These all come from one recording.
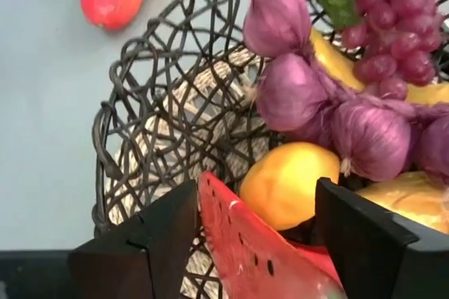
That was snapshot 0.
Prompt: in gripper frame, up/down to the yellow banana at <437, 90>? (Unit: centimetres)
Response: up by 2.8 centimetres

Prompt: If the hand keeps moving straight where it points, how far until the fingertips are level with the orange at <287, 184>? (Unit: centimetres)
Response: 5.5 centimetres

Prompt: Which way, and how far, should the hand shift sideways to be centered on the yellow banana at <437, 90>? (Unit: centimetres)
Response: right by 12.6 centimetres

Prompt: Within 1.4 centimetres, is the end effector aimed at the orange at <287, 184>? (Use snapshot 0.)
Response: no

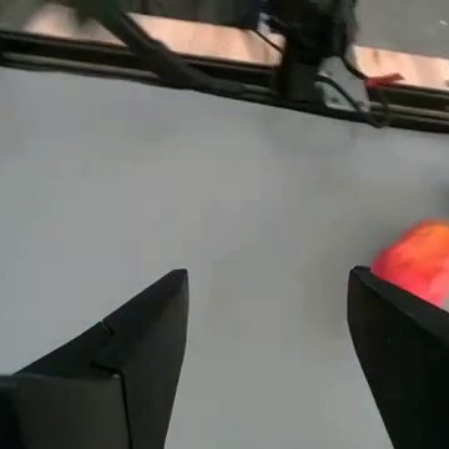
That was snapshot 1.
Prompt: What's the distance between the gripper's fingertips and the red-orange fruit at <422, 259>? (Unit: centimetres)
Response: 24.1 centimetres

